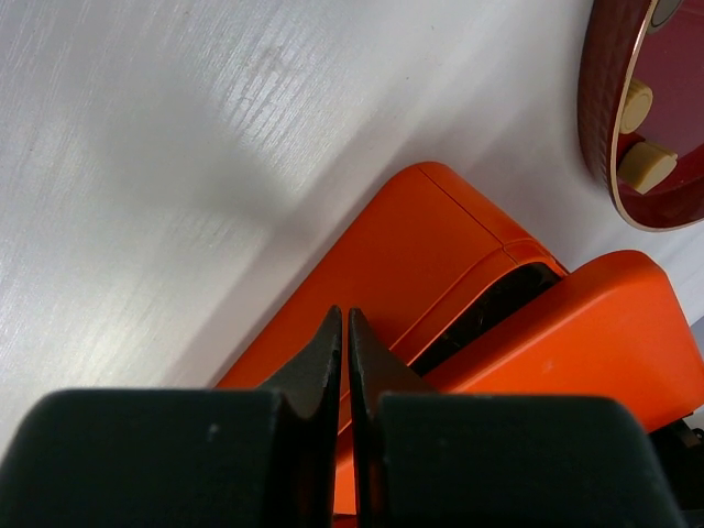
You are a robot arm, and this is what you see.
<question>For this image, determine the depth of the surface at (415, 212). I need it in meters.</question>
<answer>Close to 0.152 m.</answer>
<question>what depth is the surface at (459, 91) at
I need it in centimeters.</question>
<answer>Somewhere near 15.3 cm.</answer>
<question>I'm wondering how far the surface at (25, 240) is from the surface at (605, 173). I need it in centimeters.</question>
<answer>I get 22.1 cm.</answer>
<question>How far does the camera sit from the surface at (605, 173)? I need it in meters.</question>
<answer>Close to 0.194 m.</answer>
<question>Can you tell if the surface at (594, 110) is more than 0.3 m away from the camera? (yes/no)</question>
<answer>No.</answer>
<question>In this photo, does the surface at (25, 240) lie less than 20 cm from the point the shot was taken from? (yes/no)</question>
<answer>Yes.</answer>
